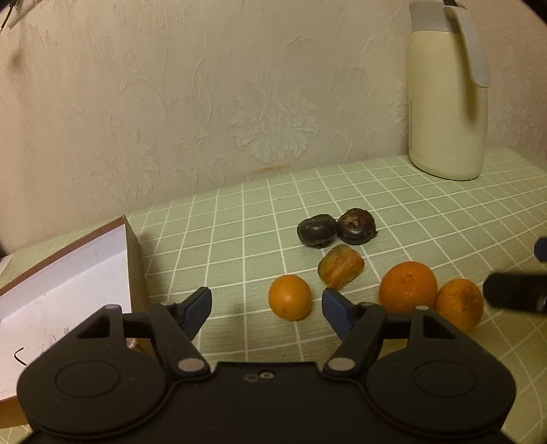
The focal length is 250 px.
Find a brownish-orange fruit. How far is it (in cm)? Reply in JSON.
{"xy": [342, 271], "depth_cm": 18.0}
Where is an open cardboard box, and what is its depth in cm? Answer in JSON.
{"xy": [67, 274], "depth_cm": 26.3}
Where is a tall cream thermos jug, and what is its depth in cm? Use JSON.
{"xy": [445, 95], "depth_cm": 23.4}
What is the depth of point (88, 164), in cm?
35.7
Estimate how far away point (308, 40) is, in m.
0.295
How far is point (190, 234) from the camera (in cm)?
30.2
